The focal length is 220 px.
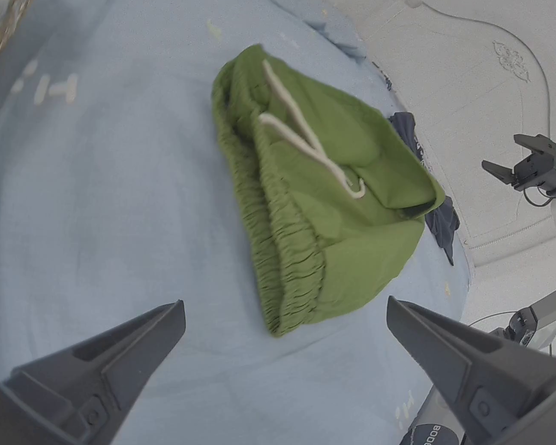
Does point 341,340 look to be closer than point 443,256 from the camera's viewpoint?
Yes

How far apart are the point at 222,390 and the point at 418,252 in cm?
39.1

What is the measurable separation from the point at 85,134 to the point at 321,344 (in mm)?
229

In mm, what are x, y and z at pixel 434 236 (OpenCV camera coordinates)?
(397, 44, 492)

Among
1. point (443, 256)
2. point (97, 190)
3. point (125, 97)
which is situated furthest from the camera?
point (443, 256)

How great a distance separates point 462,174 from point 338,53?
66.8 cm

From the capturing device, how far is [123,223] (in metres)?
0.114

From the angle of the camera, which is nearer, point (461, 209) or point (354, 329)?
point (354, 329)

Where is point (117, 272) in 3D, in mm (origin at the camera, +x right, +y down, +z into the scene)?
(-86, 29, 105)

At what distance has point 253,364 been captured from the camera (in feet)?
0.439

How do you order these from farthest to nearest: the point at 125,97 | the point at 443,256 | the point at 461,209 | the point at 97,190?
1. the point at 461,209
2. the point at 443,256
3. the point at 125,97
4. the point at 97,190

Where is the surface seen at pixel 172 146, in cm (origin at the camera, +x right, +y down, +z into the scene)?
(-7.8, -5.4, 14.8)

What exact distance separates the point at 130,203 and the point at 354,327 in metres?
0.213

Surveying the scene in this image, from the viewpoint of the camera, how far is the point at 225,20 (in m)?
0.250

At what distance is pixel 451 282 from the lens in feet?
1.540

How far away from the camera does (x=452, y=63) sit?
649 mm

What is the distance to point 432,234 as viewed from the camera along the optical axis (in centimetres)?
47.9

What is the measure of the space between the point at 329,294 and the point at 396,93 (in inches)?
44.62

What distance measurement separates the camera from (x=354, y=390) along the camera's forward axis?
17.3 centimetres

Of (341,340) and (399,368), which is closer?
(341,340)

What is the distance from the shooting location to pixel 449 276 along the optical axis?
18.57 inches

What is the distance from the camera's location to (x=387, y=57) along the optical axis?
2.923ft
